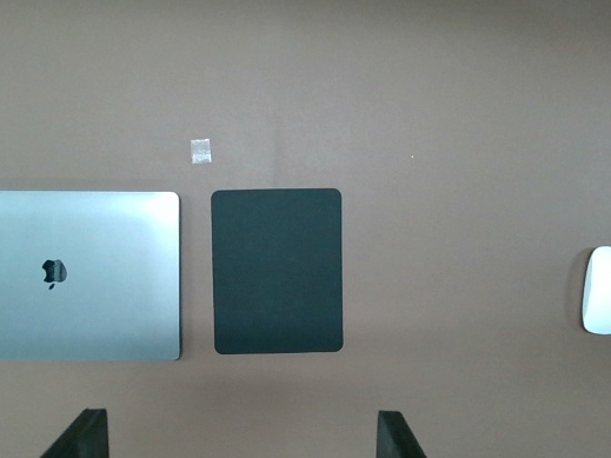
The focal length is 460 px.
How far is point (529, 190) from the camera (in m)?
0.577
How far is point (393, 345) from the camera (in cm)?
58.4
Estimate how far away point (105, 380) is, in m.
0.580
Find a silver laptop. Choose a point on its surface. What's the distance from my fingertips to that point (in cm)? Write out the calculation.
Where the fingertips would meet: pixel (243, 421), depth ≈ 16.4 cm
Silver laptop: pixel (47, 273), depth ≈ 56.1 cm
Forward = object depth − fingertip depth = 56.1 − 16.4 = 39.7 cm
Right of the fingertips ≈ -26.7 cm
Down from the fingertips ≈ -3.2 cm
Total distance = √(forward² + right² + down²) = √(39.7² + (-26.7)² + (-3.2)²) = 48.0 cm
